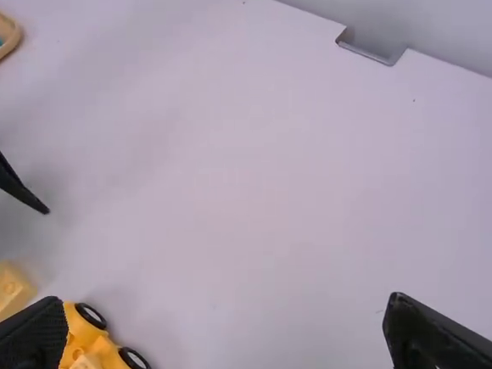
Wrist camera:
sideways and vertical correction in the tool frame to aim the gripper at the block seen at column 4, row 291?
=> 16.7 centimetres to the left, 10.6 centimetres down
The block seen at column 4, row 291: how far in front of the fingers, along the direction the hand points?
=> 12.3 centimetres
